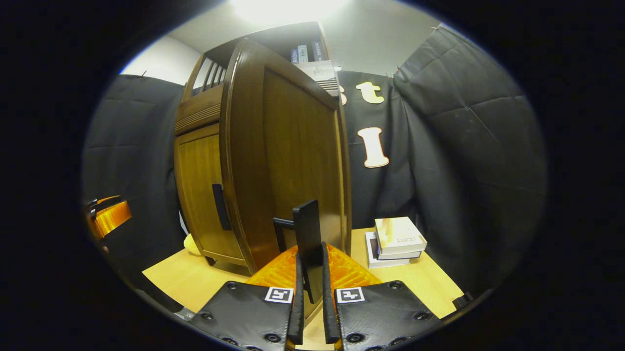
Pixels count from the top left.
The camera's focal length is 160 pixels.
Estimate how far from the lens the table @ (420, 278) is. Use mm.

347mm.

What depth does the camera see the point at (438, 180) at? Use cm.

70.7cm from the camera.

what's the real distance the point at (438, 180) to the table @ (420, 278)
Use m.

My estimate is 0.631m.

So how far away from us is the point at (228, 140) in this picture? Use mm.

Around 101mm.

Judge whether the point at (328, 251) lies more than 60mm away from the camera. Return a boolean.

true

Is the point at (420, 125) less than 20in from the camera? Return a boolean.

false

